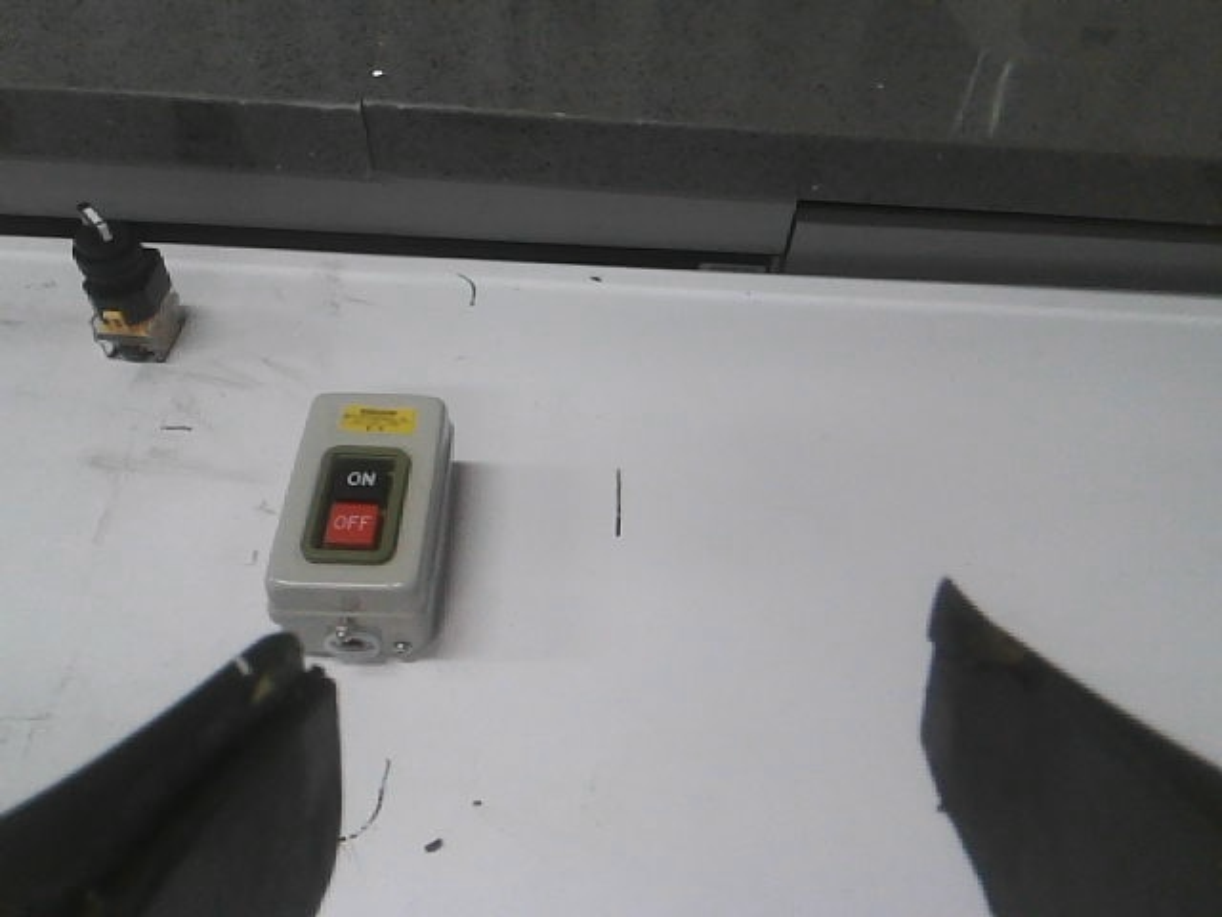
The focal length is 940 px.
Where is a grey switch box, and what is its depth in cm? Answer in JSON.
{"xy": [358, 549], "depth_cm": 34.0}
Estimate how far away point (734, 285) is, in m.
0.526
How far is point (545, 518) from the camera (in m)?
0.417
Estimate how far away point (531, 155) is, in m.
0.471
